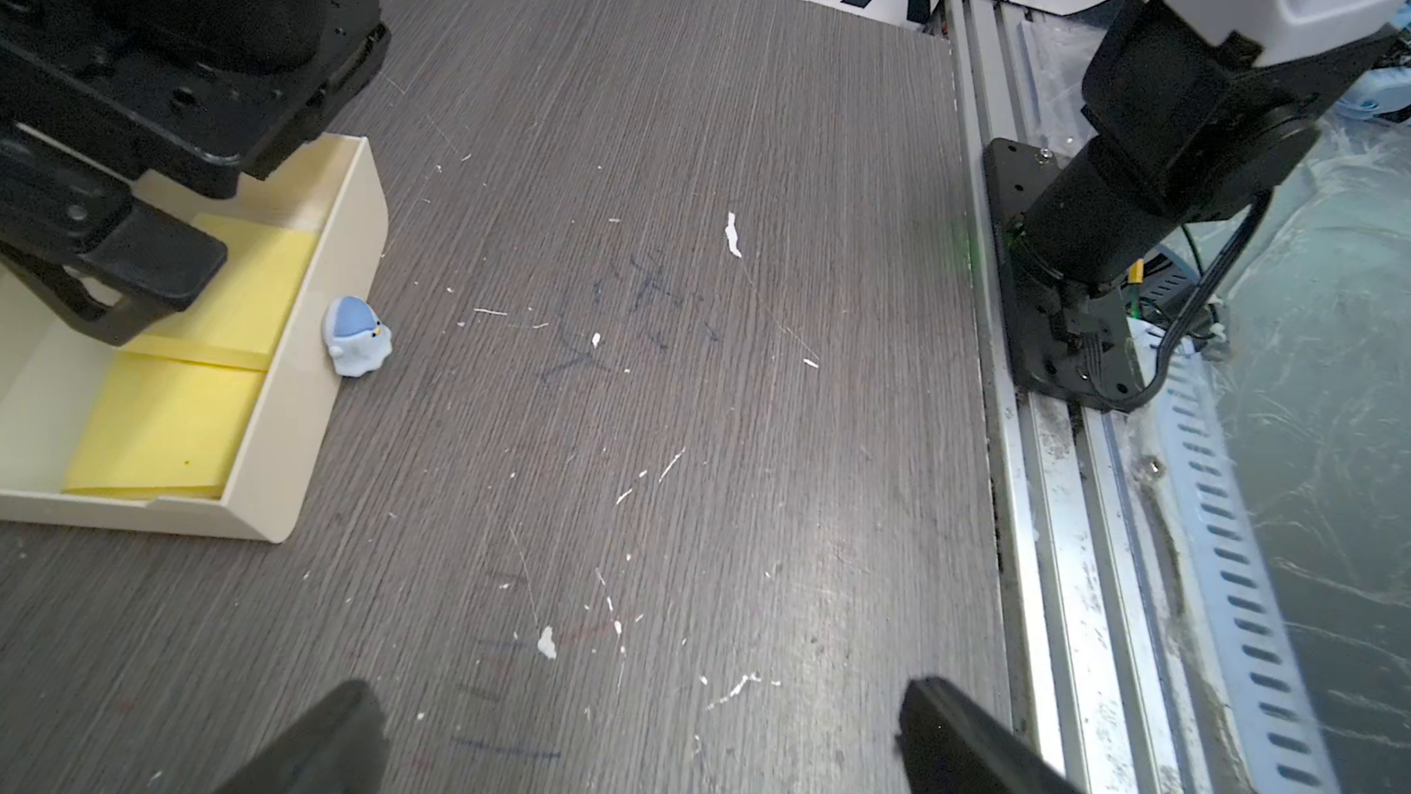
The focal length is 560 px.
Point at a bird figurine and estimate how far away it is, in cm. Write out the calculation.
Position in the image: (358, 339)
Opposite edges: (326, 347), (383, 324)
Apparent size = √((383 − 326)² + (347 − 324)²) = 61 px
Actual size ≈ 2.5 cm
Distance = focal length × actual size ÷ apparent size = 560 × 2.5 ÷ 61 = 23.0 cm
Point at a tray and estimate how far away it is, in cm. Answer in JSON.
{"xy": [304, 402], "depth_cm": 22.2}
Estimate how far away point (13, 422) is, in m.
0.227
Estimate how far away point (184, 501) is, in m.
0.182
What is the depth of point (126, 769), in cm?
18.4
